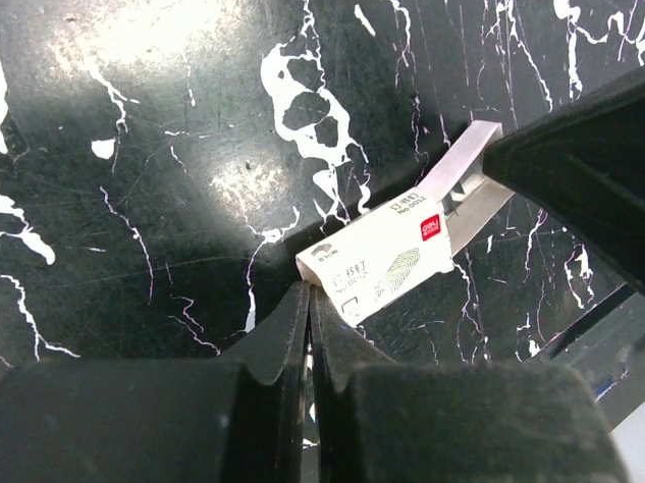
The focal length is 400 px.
the depth at point <179, 89> (m)? Leave out the unit.
0.114
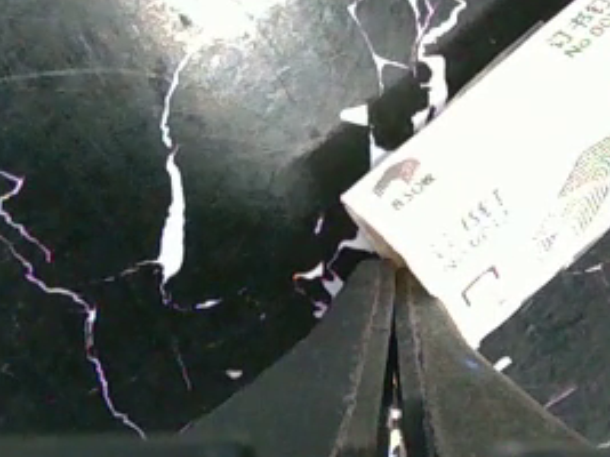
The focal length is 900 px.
the depth at point <339, 405> (m)? Leave out the unit.
0.088
